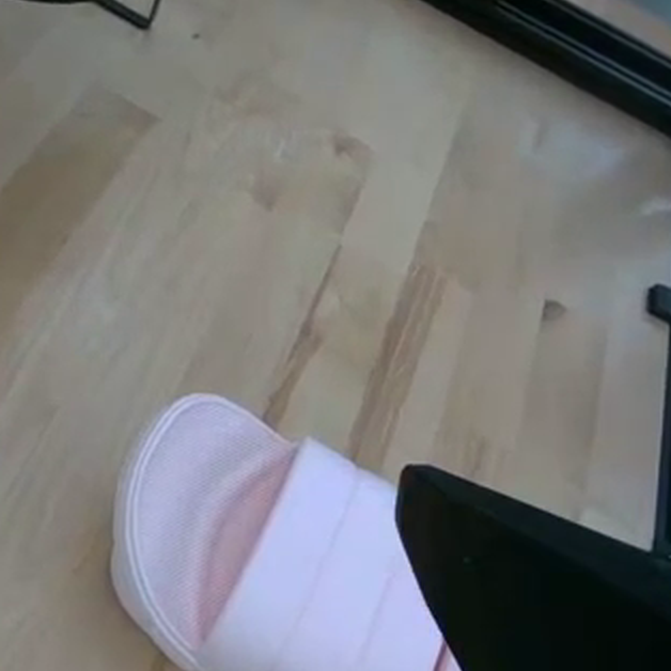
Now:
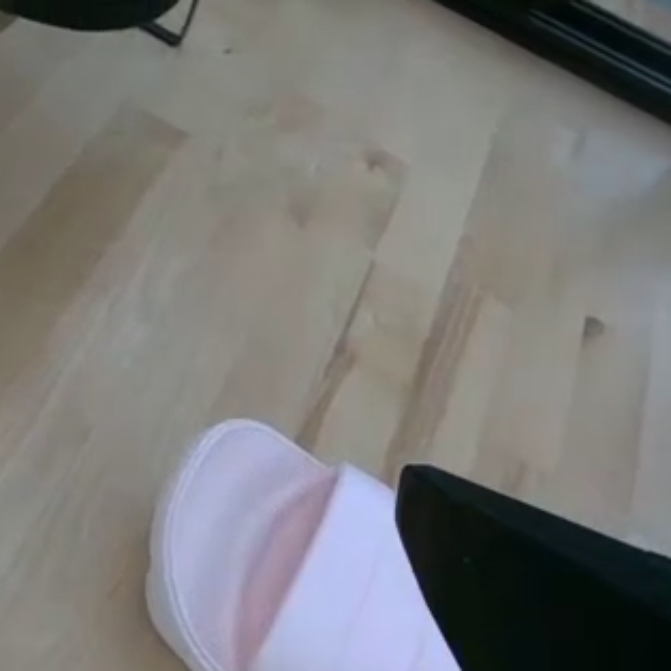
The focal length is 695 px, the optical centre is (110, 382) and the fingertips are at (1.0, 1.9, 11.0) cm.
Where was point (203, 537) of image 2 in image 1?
[165, 511]
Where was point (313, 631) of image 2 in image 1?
[271, 603]
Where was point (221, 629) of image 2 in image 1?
[184, 603]
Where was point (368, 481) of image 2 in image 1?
[332, 456]
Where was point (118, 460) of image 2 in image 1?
[84, 440]
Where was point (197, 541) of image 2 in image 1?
[160, 515]
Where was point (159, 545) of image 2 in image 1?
[122, 521]
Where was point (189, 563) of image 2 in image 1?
[151, 537]
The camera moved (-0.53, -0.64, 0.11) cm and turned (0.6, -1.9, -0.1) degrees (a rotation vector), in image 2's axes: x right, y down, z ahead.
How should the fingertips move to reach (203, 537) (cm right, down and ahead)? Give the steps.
Same point in image 1: (165, 511)
Lens distortion: small
With the camera's turn undone = (165, 511) rotated by (-0.6, 1.9, 0.1) degrees = (188, 519)
Parallax in y = 519 - 537 = -18 px
Pixels from centre = 519 - 382 = 137 px
Depth = (focal length * move down - pixels from centre * move ahead) / parallax = (695 * (-0.64) - 137 * 0.11) / (-18) = (-444.8 - 15.07) / (-18) = -459.87 / (-18) = 25.5 cm
Right of the camera = (x - centre x) * depth / focal length = (203 - 110) * 25.5 / 695 = 3.4 cm
Down from the camera = (y - centre y) * depth / focal length = (537 - 382) * 25.5 / 695 = 5.7 cm
Offset = (right, down, depth) - fingertips = (3.4, 5.7, 25.5) - (1.0, 1.9, 11.0) = (2.4, 3.8, 14.5) cm
Between the fingers? no
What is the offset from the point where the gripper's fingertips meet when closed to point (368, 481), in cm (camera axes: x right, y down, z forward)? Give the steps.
Same point in image 1: (332, 456)
Lens distortion: small, but the point shifts too little to triangulate reliably
Estimated depth: about 26.2 cm
Right of the camera = (x - centre x) * depth / focal length = (368 - 110) * 26.2 / 695 = 9.7 cm
Down from the camera = (y - centre y) * depth / focal length = (481 - 382) * 26.2 / 695 = 3.7 cm
Offset = (right, down, depth) - fingertips = (9.7, 3.7, 26.2) - (1.0, 1.9, 11.0) = (8.7, 1.8, 15.2) cm
Between the fingers? no
